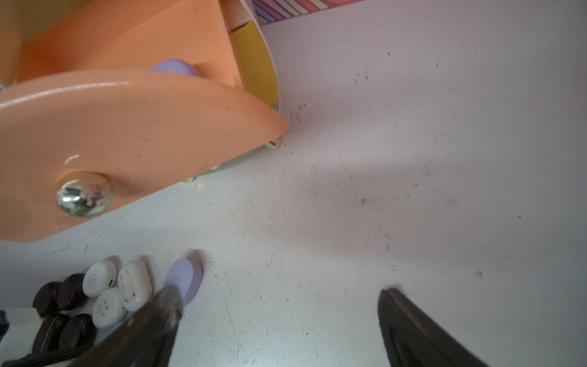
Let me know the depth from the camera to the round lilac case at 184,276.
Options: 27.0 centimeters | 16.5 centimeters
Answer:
27.0 centimeters
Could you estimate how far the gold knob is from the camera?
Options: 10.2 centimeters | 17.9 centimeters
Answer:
10.2 centimeters
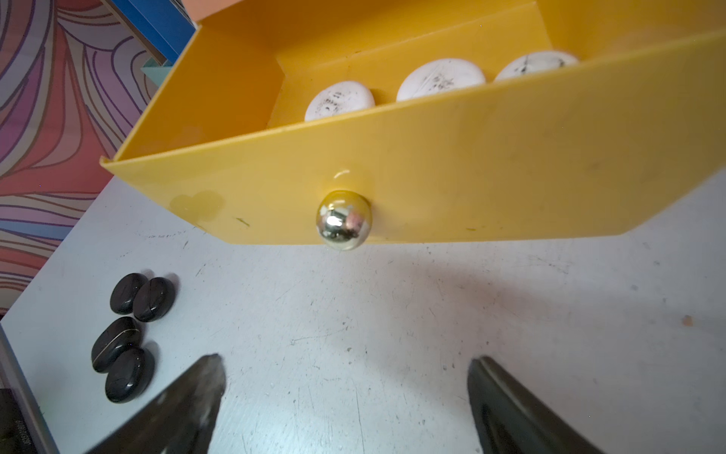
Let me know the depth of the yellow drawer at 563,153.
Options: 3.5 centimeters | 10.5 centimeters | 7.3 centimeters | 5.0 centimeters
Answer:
7.3 centimeters
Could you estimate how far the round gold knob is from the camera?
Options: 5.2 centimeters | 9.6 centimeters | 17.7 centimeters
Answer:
9.6 centimeters
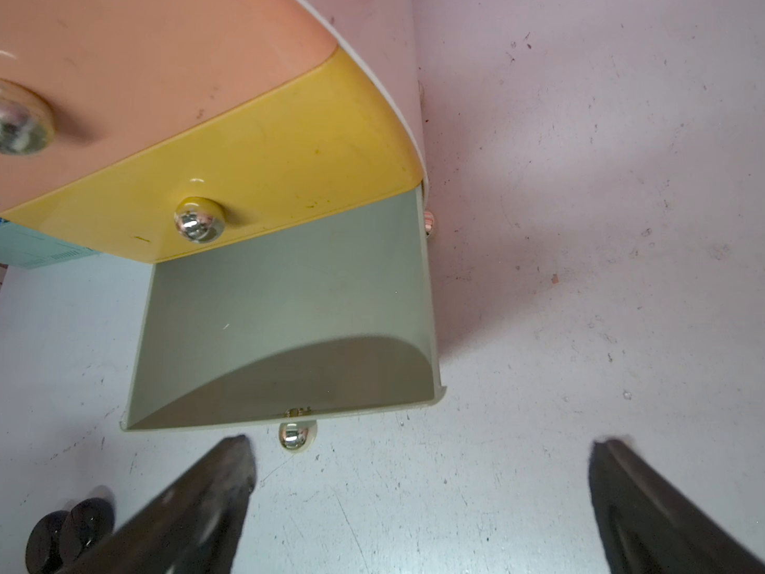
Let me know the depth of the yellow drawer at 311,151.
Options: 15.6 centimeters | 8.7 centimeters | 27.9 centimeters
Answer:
15.6 centimeters
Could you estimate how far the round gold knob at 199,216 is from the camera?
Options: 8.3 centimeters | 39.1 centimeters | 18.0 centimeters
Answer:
18.0 centimeters
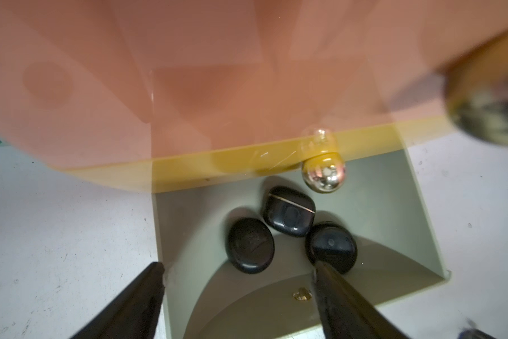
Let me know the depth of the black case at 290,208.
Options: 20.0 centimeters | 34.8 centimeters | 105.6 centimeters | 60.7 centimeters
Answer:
20.0 centimeters
